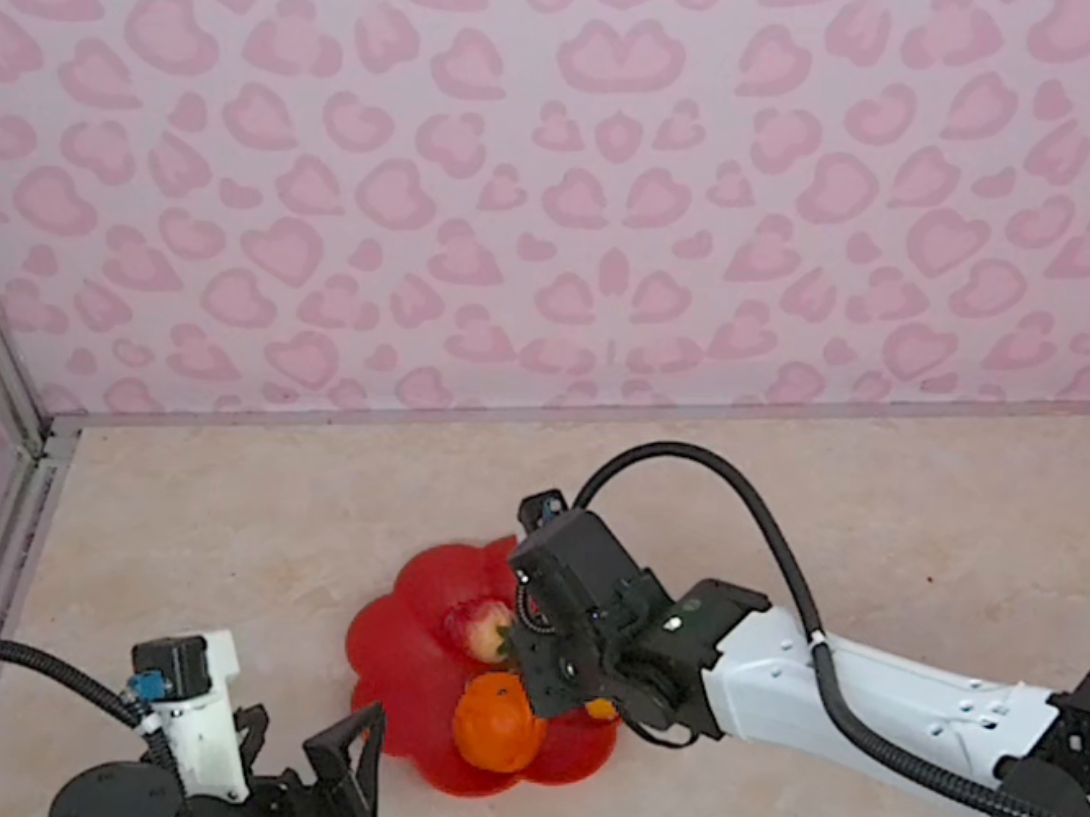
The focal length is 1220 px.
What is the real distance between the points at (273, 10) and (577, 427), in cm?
47.9
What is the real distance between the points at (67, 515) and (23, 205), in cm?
29.2
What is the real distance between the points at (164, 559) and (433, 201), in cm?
40.9
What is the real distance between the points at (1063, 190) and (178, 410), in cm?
87.4
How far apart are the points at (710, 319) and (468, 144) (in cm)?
29.4
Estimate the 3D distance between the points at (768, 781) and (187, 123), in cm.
72.4
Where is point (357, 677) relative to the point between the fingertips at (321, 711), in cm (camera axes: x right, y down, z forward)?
-1.7, 1.0, 24.3
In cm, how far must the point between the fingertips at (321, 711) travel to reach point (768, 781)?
39.9
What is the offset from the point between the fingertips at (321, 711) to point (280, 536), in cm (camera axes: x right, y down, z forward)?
-11.2, -10.2, 39.4
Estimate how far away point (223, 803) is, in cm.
64.7
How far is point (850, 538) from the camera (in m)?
1.141
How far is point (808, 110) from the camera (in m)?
1.027
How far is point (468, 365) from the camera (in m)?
1.228
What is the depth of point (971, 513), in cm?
116.2
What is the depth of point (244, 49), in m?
0.976
